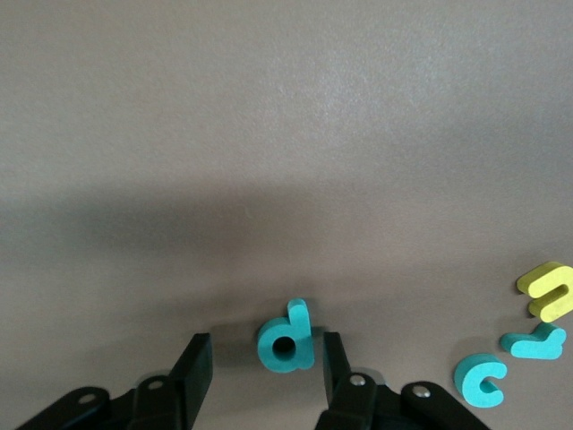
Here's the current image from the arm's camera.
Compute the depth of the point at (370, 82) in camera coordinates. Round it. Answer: 14 cm
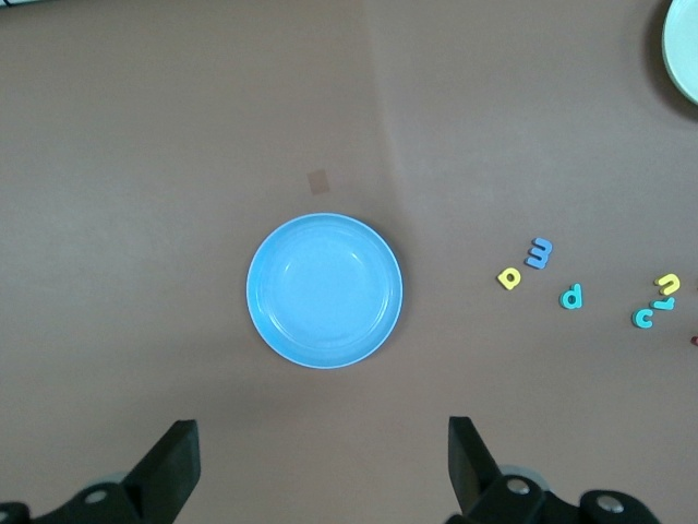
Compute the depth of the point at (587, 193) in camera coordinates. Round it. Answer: 54 cm
